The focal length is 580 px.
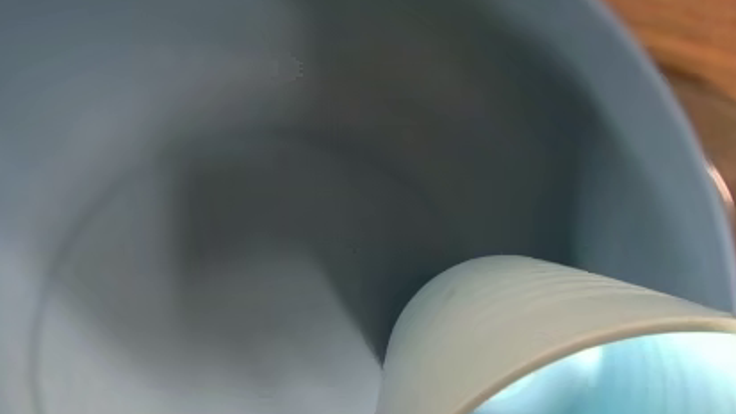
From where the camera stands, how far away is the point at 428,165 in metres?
0.159

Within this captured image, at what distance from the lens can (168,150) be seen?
147 mm

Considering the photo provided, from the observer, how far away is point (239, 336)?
0.148 metres

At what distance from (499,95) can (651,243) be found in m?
0.054

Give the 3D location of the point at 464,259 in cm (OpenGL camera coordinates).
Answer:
(2.7, -1.5, -16.2)

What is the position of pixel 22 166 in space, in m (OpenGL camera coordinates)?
(-0.077, 0.009, -0.129)

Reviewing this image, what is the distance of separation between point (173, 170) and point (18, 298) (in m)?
0.047

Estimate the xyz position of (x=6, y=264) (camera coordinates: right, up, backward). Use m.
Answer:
(-0.083, -0.013, -0.131)

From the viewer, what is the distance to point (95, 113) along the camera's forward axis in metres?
0.136

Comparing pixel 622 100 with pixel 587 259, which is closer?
pixel 622 100

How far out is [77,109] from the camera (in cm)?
13.2

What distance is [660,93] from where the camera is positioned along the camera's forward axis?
13.3 cm

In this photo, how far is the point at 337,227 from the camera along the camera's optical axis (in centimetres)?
15.7

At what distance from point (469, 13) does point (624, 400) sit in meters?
0.095

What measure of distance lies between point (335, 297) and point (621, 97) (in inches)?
3.38

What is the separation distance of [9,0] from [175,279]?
0.227 ft

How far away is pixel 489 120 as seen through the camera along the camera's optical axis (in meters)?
0.153

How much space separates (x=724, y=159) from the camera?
7.68 inches

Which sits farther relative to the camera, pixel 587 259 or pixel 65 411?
pixel 587 259

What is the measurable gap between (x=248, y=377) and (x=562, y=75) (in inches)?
4.23
